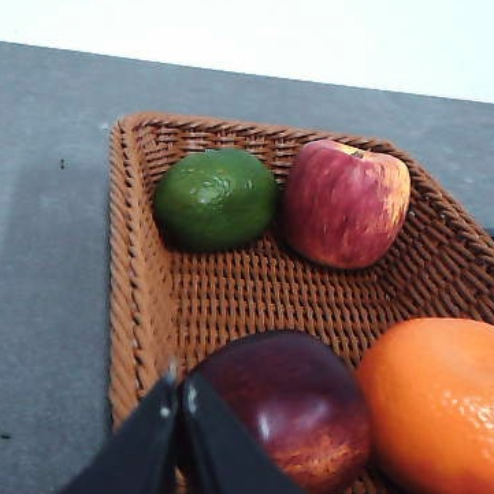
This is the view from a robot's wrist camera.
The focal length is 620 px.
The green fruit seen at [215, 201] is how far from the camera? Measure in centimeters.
Roughly 33.7 cm
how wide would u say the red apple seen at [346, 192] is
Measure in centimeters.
Roughly 6.6 cm
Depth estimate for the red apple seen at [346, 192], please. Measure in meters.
Roughly 0.335 m
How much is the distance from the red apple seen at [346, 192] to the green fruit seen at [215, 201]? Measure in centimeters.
Roughly 7.1 cm
